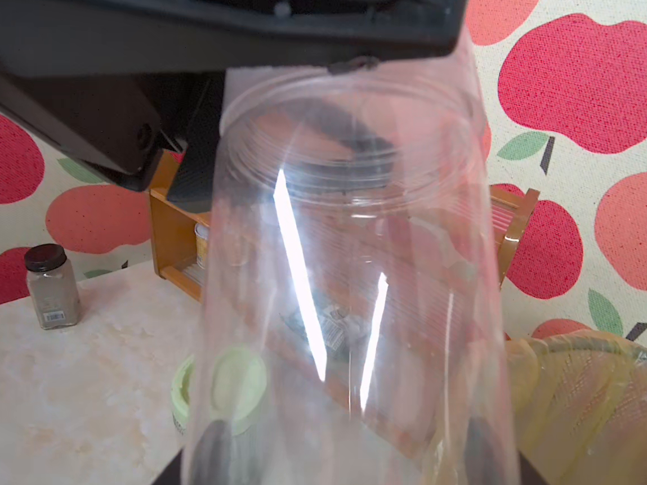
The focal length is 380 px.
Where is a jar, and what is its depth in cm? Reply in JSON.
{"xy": [53, 286], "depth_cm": 49.8}
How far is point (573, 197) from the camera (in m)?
0.483
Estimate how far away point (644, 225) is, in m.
0.439
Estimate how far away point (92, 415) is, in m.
0.439
